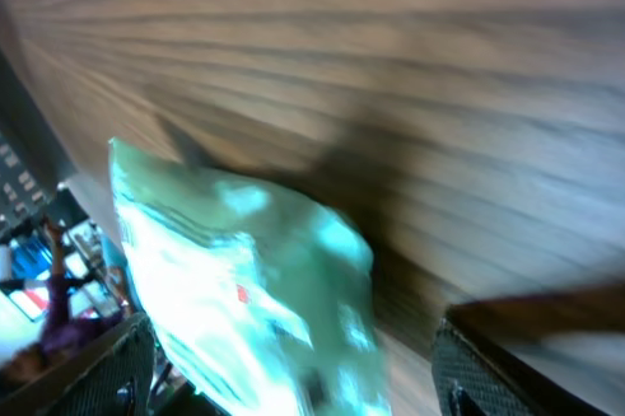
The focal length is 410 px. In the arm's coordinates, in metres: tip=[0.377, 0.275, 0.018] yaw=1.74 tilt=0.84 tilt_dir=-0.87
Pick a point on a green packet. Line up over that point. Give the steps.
Green packet: pixel (250, 258)
Going straight down, the gripper lands at: (297, 330)
Gap right in the picture ≈ -0.016 m
Gap up in the picture ≈ 0.013 m
Picture right, in the arm's axes = (cos(yaw), sin(yaw)) = (cos(1.74), sin(1.74)) = (-0.168, 0.986)
Picture up, in the arm's axes = (-sin(yaw), cos(yaw)) = (-0.986, -0.168)
Move = gap right * picture right + gap up * picture up = -0.016 * (-0.168, 0.986) + 0.013 * (-0.986, -0.168) = (-0.010, -0.018) m
Goal = tip + move = (0.377, 0.275) + (-0.010, -0.018) = (0.367, 0.257) m
Distance to move = sqrt((-0.010)^2 + (-0.018)^2) = 0.021 m
Lined up before the move (within 0.02 m)? 0.021 >= 0.02, so no
